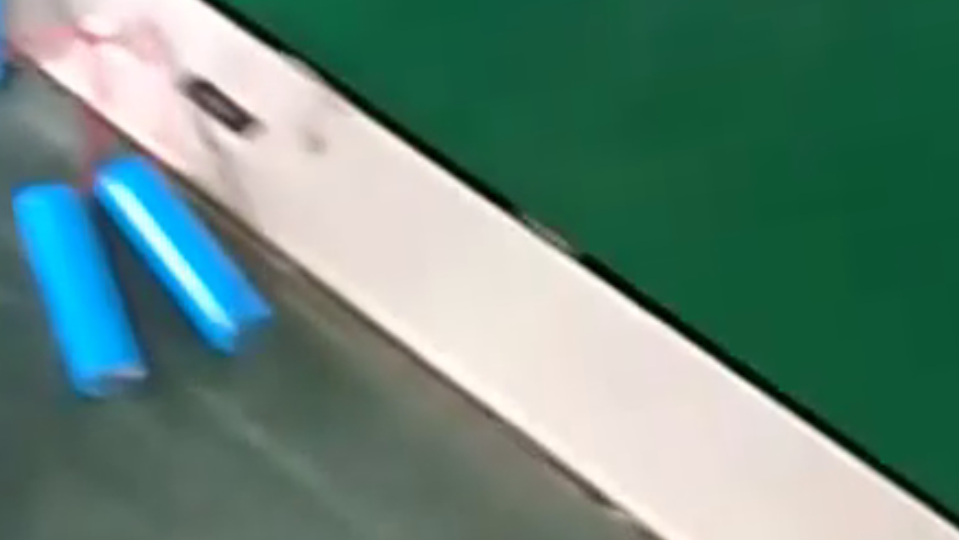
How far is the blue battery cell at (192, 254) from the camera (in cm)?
35.8
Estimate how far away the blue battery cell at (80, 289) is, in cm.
35.5
